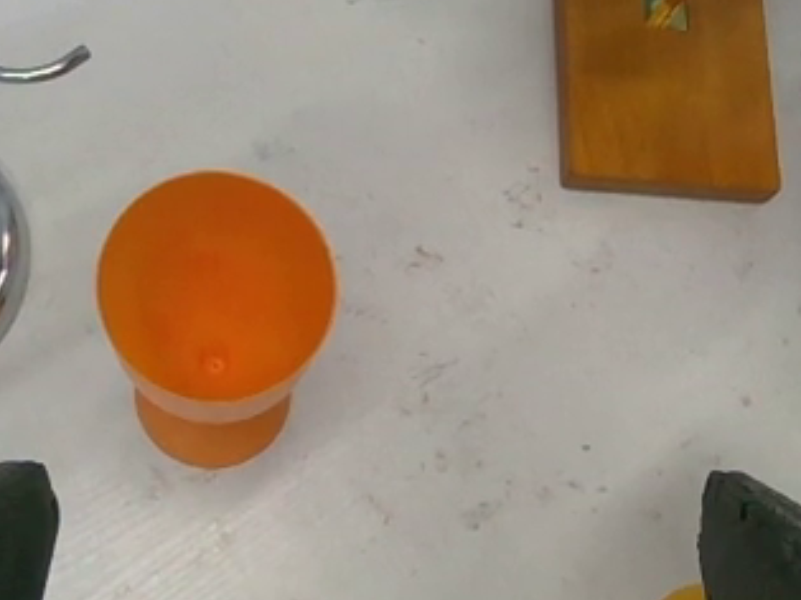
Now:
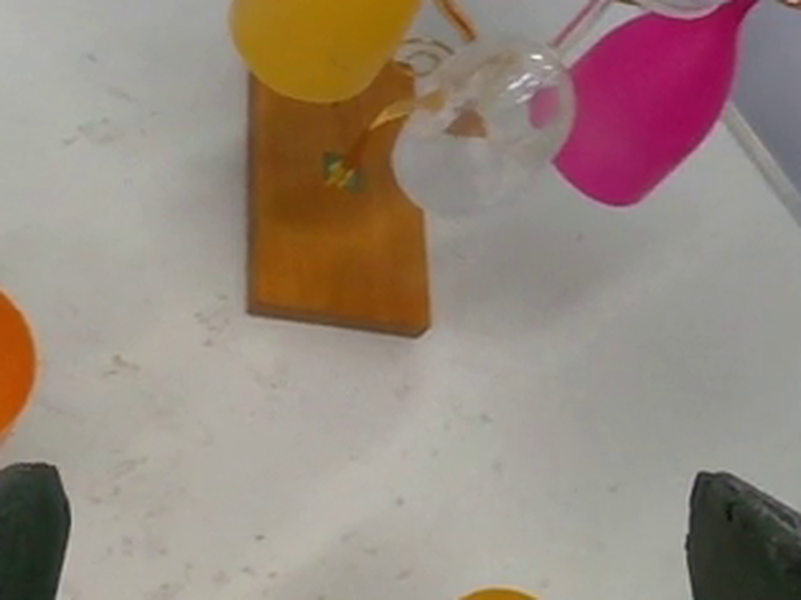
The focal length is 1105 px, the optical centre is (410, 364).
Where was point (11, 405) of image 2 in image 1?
[306, 317]
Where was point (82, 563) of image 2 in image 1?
[393, 479]
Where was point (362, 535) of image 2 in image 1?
[702, 441]
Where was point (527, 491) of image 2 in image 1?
out of view
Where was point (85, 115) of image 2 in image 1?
out of view
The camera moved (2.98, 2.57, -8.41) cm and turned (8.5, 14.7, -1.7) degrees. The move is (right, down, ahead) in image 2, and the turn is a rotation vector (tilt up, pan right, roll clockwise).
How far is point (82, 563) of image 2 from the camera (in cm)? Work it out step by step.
Match in image 1: (393, 479)
Lens distortion: small
Without the rotation = (393, 479) rotated by (-8.5, -14.7, 1.7) degrees = (90, 652)
Disparity in y = 652 − 563 = 89 px
Pixels from centre = 652 − 364 = 288 px
Depth = (focal length × move down − pixels from centre × move ahead) / disparity = (1105 × 2.57 − 288 × (-8.41)) / 89 = (2839.85 − (-2422.08)) / 89 = 5261.93 / 89 = 59.1 cm
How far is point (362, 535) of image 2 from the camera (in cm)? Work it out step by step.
Match in image 1: (702, 441)
Lens distortion: small
Without the rotation = (702, 441) rotated by (-8.5, -14.7, 1.7) degrees = (410, 609)
Disparity in y = 609 − 535 = 74 px
Pixels from centre = 609 − 364 = 245 px
Depth = (focal length × move down − pixels from centre × move ahead) / disparity = (1105 × 2.57 − 245 × (-8.41)) / 74 = (2839.85 − (-2060.45)) / 74 = 4900.3 / 74 = 66.2 cm
